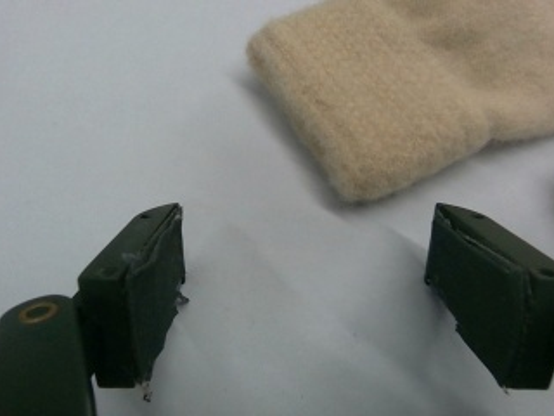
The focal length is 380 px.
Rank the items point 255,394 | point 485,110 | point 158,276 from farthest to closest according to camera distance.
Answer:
point 485,110, point 255,394, point 158,276

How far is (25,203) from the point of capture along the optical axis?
12.3 cm

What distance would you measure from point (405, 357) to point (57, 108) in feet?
0.48

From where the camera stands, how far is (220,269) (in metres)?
0.11

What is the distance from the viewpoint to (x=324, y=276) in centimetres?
11.2

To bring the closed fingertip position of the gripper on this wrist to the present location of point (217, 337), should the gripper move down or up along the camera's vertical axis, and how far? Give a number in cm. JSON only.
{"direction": "down", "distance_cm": 2.9}

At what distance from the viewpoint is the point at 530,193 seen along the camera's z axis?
125 mm

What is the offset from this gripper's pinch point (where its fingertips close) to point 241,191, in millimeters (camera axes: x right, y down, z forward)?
(-20, -12, 13)

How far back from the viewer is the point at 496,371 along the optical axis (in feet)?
0.23

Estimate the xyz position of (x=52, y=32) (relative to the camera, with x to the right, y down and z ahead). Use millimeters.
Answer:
(-99, -78, 164)

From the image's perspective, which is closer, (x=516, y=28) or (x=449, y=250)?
(x=449, y=250)

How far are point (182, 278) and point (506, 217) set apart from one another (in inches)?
4.06

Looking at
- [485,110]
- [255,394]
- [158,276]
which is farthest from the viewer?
[485,110]

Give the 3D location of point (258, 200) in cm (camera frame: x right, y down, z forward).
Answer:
(-0.6, -0.3, 12.4)

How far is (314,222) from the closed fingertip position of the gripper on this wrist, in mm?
9

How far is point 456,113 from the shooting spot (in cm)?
11.5

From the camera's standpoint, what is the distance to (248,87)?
0.15 metres

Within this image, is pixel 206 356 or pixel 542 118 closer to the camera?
pixel 206 356

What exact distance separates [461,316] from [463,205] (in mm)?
53

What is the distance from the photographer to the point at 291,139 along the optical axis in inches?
5.34

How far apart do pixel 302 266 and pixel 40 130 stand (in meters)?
0.11

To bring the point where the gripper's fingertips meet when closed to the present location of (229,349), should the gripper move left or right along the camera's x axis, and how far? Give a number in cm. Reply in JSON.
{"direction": "left", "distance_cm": 2.1}

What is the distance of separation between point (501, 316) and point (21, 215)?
0.444 ft

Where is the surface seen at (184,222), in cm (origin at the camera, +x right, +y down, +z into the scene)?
(-3.0, 0.5, 12.0)

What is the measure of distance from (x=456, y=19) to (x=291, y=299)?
0.361 feet

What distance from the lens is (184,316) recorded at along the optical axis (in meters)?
0.11
